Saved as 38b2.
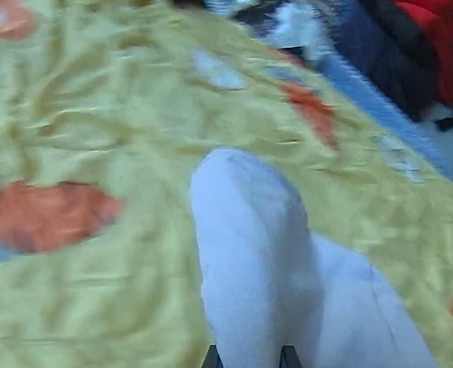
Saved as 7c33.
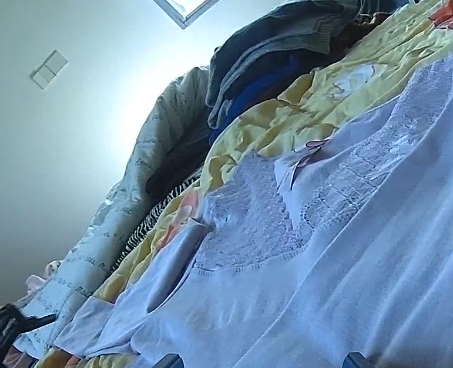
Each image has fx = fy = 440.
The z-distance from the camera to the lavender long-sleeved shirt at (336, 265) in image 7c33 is 19.7 cm.
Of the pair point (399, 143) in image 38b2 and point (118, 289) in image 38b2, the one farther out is point (399, 143) in image 38b2.
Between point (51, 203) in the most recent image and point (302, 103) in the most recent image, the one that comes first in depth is point (302, 103) in the most recent image.
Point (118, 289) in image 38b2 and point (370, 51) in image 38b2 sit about 138.8 cm from each other.
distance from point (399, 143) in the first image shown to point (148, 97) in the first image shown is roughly 46.9 cm
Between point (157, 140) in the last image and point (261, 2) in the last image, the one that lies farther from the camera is point (261, 2) in the last image.
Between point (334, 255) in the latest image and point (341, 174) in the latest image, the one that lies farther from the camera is point (341, 174) in the latest image.
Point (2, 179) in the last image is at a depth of 190.9 cm.
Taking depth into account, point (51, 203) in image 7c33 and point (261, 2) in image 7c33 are 135.9 cm apart.
